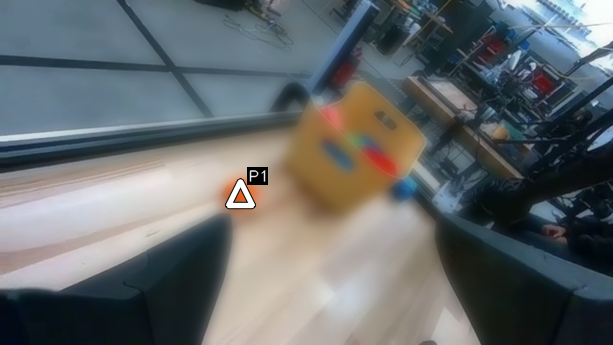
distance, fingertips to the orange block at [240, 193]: 29 centimeters
